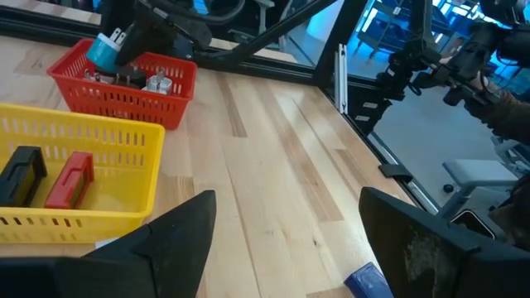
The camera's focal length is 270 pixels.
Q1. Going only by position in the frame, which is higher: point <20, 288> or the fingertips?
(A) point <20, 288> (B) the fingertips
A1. B

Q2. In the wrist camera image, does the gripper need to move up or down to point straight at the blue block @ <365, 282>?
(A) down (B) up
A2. A

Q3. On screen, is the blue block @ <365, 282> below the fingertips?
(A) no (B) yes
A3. B

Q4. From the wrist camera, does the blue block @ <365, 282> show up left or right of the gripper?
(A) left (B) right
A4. B

